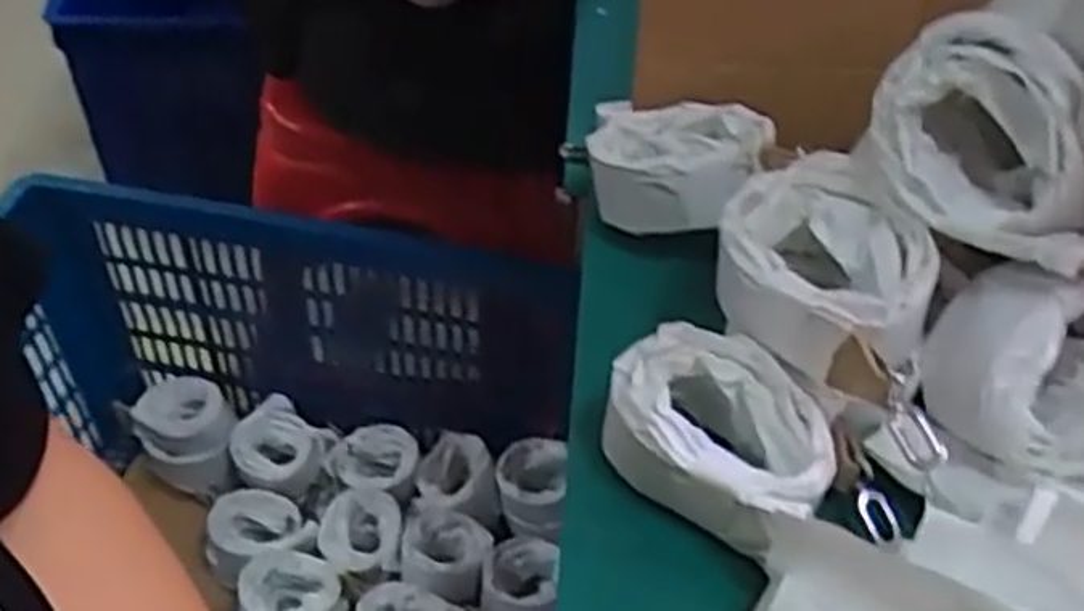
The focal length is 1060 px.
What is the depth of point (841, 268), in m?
0.48
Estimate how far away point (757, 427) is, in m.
0.46
